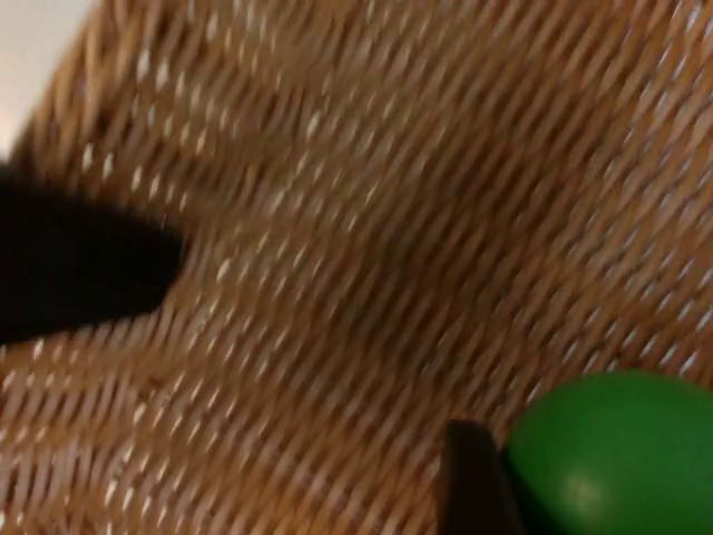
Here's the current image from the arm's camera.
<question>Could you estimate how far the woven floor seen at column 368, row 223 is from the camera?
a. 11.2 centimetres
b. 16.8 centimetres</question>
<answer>b</answer>
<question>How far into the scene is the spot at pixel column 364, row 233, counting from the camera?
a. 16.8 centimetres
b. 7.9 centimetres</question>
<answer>a</answer>
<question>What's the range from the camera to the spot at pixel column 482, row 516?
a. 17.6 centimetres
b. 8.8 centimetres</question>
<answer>b</answer>
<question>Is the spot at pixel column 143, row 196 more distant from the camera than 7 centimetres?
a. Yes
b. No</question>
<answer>a</answer>
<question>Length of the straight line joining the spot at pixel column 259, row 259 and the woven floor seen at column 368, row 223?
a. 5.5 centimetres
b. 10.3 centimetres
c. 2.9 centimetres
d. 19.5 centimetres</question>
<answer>c</answer>
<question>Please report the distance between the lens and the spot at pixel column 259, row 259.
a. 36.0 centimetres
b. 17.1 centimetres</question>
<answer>b</answer>
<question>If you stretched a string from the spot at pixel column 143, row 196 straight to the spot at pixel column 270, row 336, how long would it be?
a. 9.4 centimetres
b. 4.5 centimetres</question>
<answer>b</answer>
